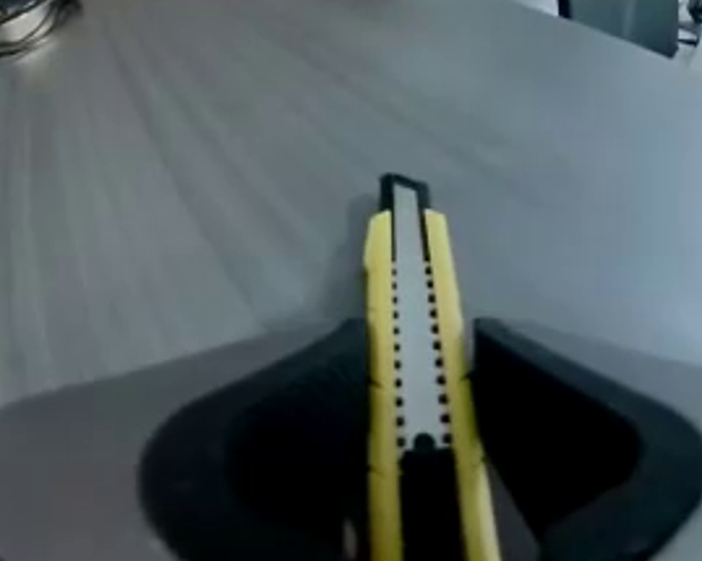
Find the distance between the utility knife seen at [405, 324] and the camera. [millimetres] ~117 mm
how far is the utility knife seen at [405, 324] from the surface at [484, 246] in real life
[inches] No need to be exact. ~2 in
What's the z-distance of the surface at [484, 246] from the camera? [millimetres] ~140 mm
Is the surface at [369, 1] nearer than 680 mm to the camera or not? yes
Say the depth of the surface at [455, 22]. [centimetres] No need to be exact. ~26 cm
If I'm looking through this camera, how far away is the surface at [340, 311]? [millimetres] ~131 mm
